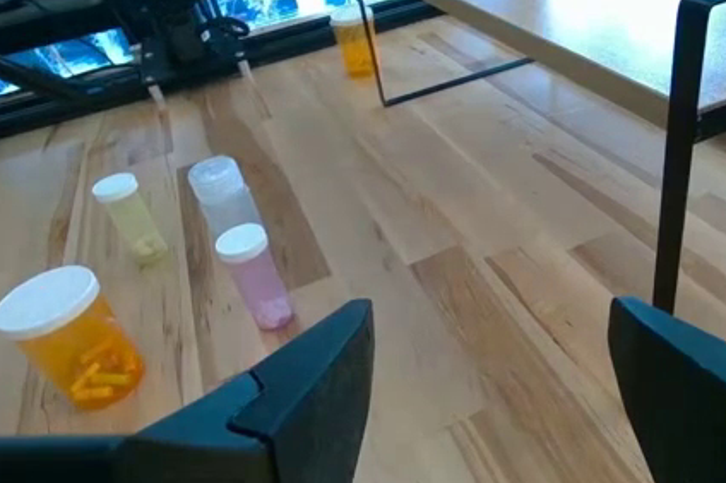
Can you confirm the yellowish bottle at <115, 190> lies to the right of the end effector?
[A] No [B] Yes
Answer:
A
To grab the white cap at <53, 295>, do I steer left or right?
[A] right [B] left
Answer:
B
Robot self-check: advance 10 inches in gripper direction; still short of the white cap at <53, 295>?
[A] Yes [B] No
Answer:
B
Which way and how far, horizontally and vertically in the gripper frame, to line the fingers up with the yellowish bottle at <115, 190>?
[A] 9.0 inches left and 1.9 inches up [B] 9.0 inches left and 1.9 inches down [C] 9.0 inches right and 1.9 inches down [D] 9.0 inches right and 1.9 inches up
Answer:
B
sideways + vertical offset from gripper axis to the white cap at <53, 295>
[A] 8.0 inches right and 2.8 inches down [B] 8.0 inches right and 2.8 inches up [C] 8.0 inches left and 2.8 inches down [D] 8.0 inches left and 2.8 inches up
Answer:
C
